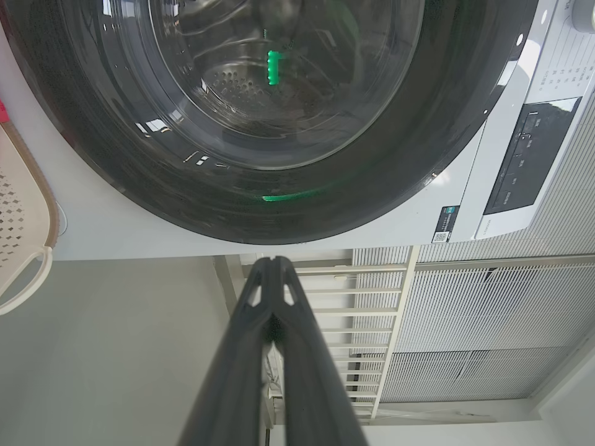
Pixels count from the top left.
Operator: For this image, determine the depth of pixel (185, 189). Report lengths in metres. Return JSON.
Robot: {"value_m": 0.407}
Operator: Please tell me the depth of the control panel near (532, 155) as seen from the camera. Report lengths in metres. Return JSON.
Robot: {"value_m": 0.504}
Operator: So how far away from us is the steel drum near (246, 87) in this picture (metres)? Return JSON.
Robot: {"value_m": 0.395}
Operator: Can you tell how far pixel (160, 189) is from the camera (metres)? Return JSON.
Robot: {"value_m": 0.390}
